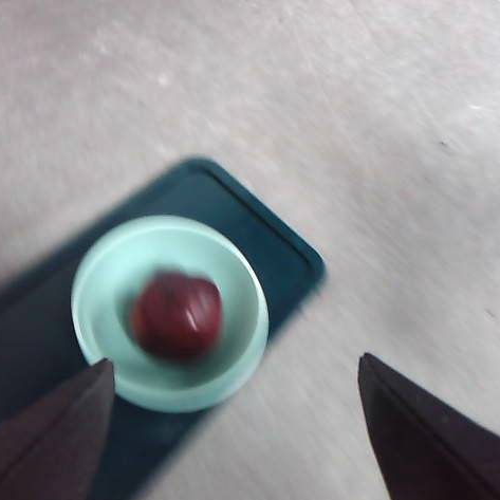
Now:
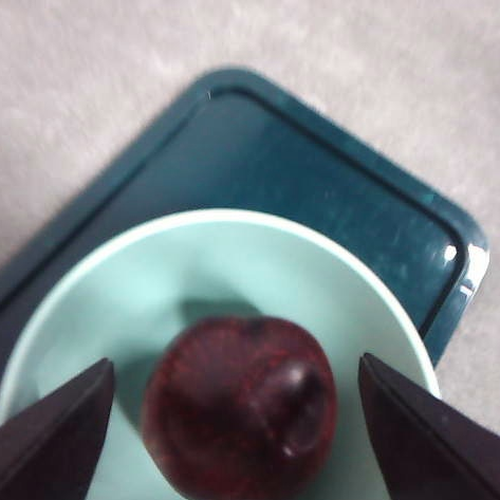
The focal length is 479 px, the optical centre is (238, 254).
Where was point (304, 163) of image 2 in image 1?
[234, 214]
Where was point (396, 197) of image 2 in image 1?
[282, 240]
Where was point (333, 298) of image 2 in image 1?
[230, 274]
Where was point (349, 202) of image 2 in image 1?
[255, 238]
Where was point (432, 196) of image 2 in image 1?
[301, 242]
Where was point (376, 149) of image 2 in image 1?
[274, 212]
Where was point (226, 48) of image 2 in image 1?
[201, 146]
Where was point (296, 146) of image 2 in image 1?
[231, 204]
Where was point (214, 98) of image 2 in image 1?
[189, 172]
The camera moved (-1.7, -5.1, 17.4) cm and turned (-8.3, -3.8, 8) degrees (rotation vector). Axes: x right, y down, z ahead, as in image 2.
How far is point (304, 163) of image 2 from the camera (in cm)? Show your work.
Match in image 1: (234, 214)
Lens distortion: small
With the camera's turn undone = (234, 214) rotated by (8.3, 3.8, -8) degrees = (255, 142)
Parallax in x = 255 - 304 = -49 px
Pixels from centre = 255 - 238 = 17 px
Depth = (focal length * move right - pixels from centre * move ahead) / parallax = (479 * (-1.7) - 17 * 17.4) / (-49) = (-814.3 - 295.8) / (-49) = -1110.1 / (-49) = 22.7 cm
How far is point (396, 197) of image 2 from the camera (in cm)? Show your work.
Match in image 1: (282, 240)
Lens distortion: small
With the camera's turn undone = (282, 240) rotated by (8.3, 3.8, -8) degrees = (308, 161)
Parallax in x = 308 - 396 = -88 px
Pixels from centre = 308 - 238 = 70 px
Depth = (focal length * move right - pixels from centre * move ahead) / parallax = (479 * (-1.7) - 70 * 17.4) / (-88) = (-814.3 - 1218) / (-88) = -2032.3 / (-88) = 23.1 cm
